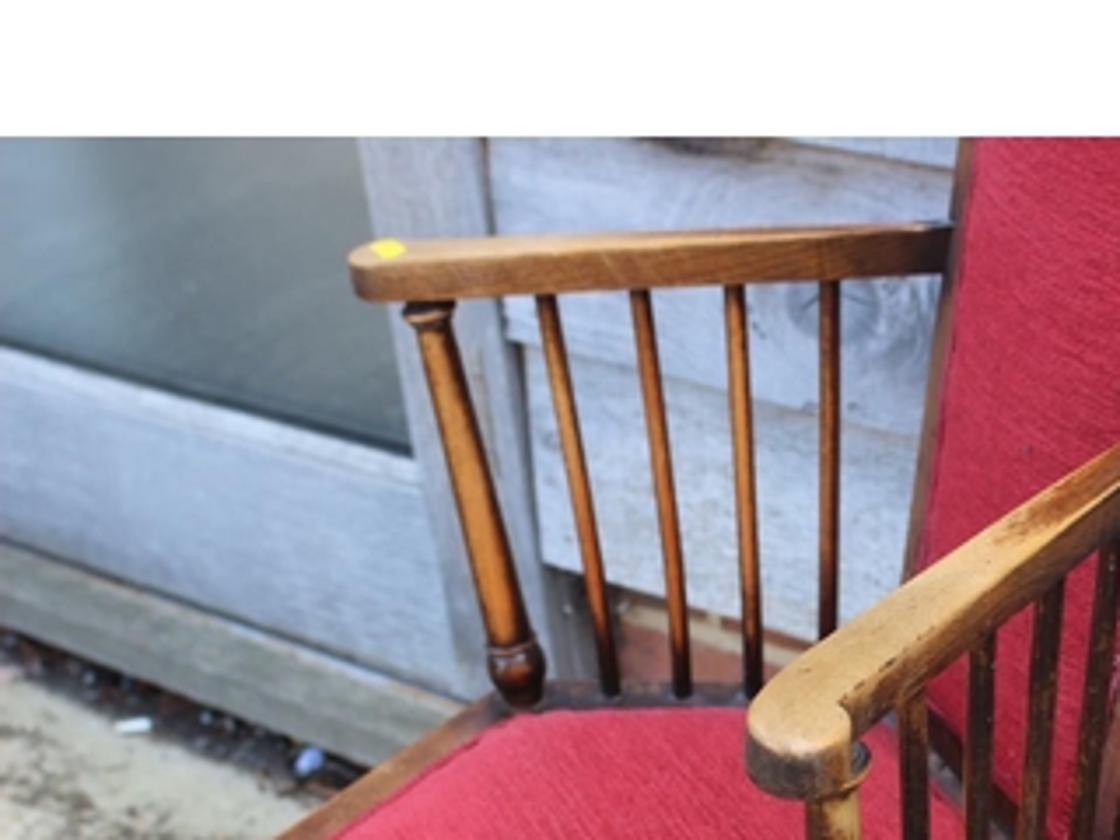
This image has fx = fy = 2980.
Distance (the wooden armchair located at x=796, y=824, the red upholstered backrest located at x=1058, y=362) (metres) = 0.30
